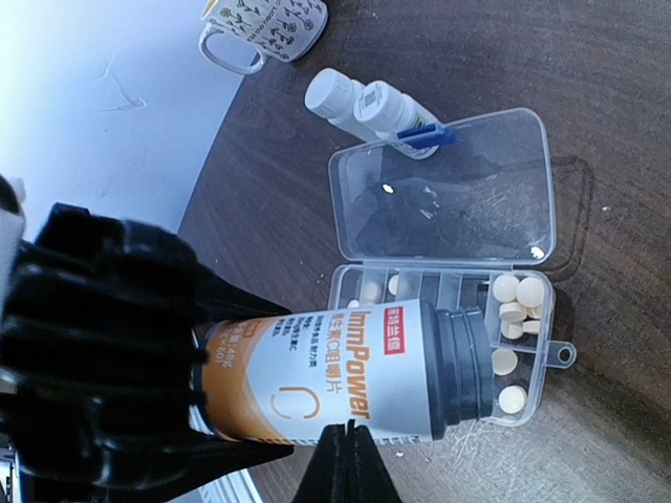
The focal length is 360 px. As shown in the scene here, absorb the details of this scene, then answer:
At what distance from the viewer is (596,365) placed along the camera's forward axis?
0.114m

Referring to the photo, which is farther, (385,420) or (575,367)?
(575,367)

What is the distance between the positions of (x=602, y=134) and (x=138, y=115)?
60.3cm

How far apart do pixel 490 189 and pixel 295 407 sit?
0.138 meters

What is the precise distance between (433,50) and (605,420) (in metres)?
0.240

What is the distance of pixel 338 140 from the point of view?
0.275 metres

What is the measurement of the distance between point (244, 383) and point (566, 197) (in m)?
0.153

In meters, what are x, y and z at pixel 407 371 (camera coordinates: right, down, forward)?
(0.020, 0.036, 0.099)

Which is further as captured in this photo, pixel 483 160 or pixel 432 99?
pixel 432 99

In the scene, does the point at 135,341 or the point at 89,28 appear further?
the point at 89,28

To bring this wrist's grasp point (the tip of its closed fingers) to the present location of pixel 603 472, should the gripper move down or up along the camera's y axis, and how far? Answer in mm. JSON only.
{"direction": "down", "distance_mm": 36}

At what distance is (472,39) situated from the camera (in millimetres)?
193

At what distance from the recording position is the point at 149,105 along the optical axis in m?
0.492

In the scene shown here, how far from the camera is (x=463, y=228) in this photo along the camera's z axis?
17.7cm

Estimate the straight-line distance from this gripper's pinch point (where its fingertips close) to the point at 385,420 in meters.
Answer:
0.014

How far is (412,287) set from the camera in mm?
189

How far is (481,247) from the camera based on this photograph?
0.547ft

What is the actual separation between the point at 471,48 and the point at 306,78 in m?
0.197

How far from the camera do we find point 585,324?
12.2 centimetres

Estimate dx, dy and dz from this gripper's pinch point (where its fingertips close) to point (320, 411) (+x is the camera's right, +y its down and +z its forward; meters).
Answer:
(-0.008, -0.004, 0.011)

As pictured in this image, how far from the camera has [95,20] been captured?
377 millimetres

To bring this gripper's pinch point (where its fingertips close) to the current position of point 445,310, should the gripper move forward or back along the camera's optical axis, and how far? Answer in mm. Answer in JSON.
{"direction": "forward", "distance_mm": 23}

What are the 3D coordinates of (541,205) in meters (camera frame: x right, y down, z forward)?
(0.094, -0.020, 0.147)

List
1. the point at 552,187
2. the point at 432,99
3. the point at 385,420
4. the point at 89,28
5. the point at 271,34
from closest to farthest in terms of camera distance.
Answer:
the point at 385,420 → the point at 552,187 → the point at 432,99 → the point at 271,34 → the point at 89,28

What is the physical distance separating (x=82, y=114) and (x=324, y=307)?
517 millimetres

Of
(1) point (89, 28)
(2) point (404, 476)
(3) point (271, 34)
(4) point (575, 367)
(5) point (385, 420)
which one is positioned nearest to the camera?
(5) point (385, 420)

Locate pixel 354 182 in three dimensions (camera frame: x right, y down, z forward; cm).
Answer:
(1.0, -4.6, 24.7)
